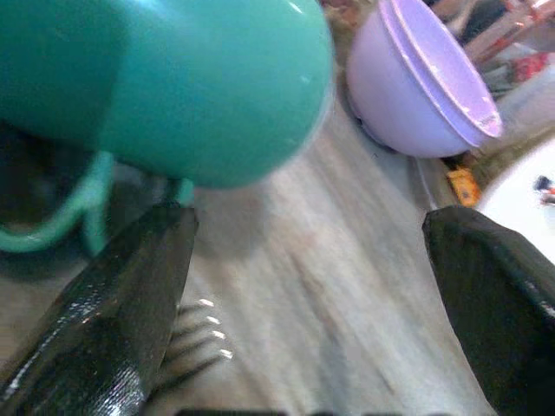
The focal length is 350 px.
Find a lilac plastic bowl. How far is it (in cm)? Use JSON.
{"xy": [419, 95], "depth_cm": 23.1}
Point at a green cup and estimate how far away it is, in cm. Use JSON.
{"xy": [203, 93], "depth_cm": 7.9}
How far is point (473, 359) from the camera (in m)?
0.077
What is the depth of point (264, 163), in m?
0.102
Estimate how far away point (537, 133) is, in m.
0.397
